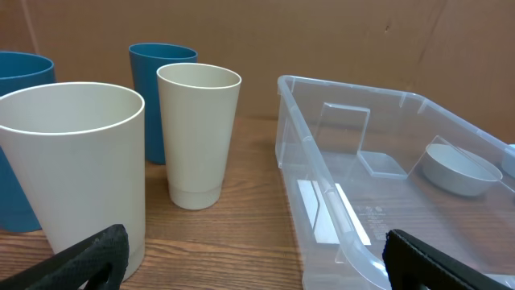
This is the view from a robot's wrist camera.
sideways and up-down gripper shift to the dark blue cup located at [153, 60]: 12.7 centimetres to the left and 2.7 centimetres up
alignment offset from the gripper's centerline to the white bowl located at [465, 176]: 30.3 centimetres to the right and 13.5 centimetres down
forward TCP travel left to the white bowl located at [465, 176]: 25.0 centimetres
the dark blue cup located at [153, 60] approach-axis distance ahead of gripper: 25.6 centimetres
